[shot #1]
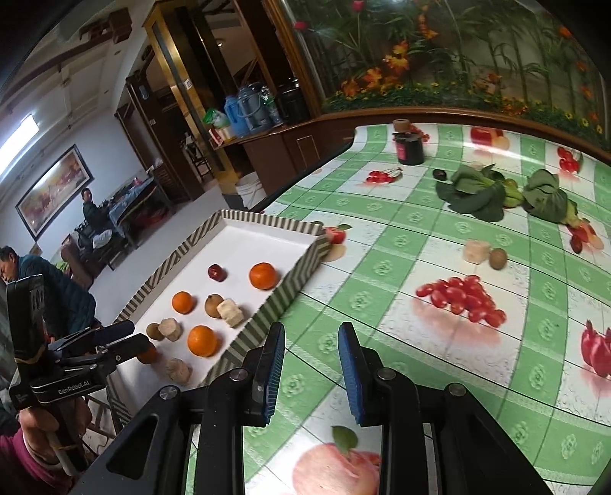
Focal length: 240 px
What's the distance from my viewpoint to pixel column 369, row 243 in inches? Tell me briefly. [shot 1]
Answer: 11.3in from the camera.
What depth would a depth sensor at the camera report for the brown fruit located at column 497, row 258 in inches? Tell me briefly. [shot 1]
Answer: Depth: 7.3in.
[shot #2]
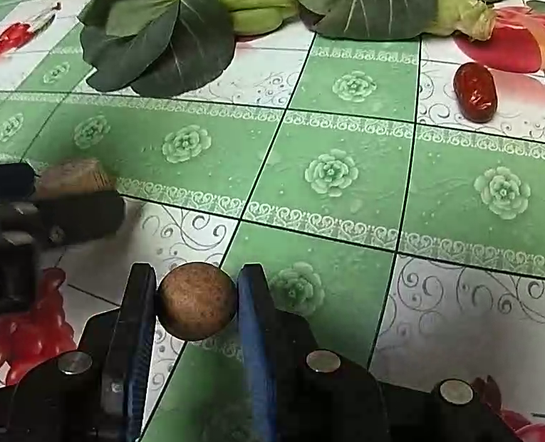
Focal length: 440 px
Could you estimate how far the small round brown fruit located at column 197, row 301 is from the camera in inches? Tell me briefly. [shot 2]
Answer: About 4.4in.
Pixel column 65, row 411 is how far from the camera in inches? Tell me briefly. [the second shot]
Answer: Around 2.6in.
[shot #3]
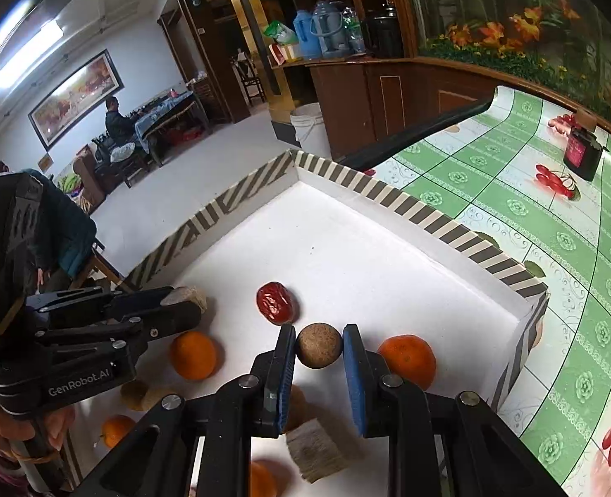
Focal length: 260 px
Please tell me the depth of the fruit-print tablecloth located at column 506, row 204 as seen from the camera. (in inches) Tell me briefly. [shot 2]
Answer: I'd estimate 5.9in.
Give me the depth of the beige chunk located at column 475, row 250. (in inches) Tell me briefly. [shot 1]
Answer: I'd estimate 8.0in.
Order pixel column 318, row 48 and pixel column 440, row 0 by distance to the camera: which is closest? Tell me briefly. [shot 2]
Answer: Pixel column 440, row 0 is nearer the lens.
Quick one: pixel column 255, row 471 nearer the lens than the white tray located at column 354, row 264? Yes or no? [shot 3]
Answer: Yes
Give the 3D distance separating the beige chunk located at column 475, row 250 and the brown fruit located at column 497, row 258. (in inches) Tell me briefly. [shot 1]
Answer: 1.1in
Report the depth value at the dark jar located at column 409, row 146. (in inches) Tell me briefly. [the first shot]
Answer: Close to 15.0in.
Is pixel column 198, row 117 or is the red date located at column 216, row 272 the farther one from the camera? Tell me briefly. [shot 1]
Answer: Probably pixel column 198, row 117.
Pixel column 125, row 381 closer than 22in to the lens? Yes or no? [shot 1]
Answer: Yes
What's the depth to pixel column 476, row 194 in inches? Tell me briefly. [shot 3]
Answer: Roughly 7.8in from the viewpoint.
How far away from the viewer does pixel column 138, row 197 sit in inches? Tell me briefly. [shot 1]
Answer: It's roughly 113.8in from the lens.
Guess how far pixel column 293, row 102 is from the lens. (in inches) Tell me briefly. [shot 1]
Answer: Maybe 46.4in.
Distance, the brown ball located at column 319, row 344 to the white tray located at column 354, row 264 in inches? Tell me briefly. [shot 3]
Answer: approx 3.0in
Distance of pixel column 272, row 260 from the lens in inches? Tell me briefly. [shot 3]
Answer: Roughly 7.5in.
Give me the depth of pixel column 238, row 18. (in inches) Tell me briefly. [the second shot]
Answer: Somewhere near 8.8in.
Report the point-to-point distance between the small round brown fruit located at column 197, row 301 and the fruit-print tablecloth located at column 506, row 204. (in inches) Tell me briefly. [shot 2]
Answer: It's about 4.6in.
